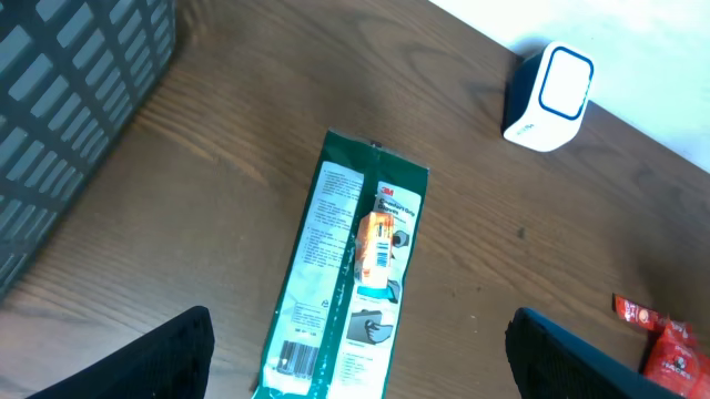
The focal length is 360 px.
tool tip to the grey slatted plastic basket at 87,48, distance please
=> The gap from the gripper tips to the grey slatted plastic basket at 87,48 is around 22.9 centimeters.
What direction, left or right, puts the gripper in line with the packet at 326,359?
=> Relative to the end effector, the packet at 326,359 falls on the left.
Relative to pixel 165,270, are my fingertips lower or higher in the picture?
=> In the picture, the fingertips appear lower than pixel 165,270.
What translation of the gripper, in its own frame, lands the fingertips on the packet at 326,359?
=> The fingertips will meet the packet at 326,359 after a gripper-frame move of 3.1 centimeters to the left, 23.5 centimeters down and 18.6 centimeters forward.
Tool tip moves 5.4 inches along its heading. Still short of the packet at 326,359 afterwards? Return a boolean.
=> true
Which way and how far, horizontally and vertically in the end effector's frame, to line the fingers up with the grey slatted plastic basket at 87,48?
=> To line the gripper up with the grey slatted plastic basket at 87,48 in its own frame, it should move 15.7 centimeters to the left and 6.0 centimeters up.
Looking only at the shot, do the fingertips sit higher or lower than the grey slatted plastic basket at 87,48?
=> In the shot, the fingertips appear lower than the grey slatted plastic basket at 87,48.
